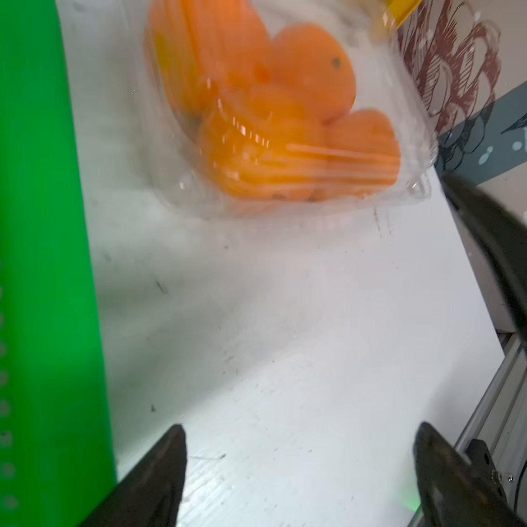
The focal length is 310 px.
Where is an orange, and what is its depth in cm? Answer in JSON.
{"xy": [314, 68], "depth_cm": 20.7}
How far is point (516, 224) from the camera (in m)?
0.09
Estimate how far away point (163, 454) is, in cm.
8.0
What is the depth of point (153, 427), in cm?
15.4
